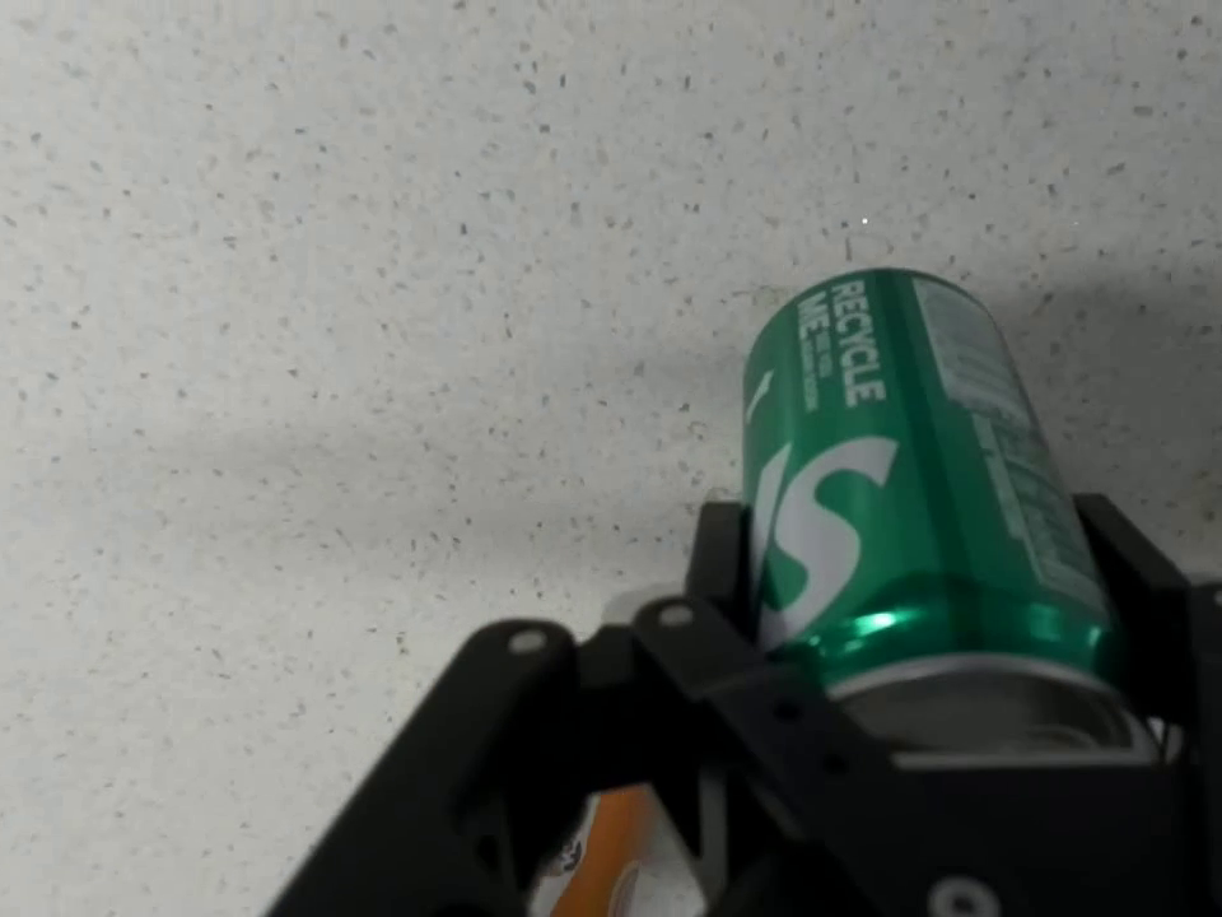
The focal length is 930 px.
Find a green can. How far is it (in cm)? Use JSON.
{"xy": [929, 596], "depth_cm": 11.8}
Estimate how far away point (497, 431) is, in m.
0.260
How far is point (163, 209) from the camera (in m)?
0.242
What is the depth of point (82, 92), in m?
0.231
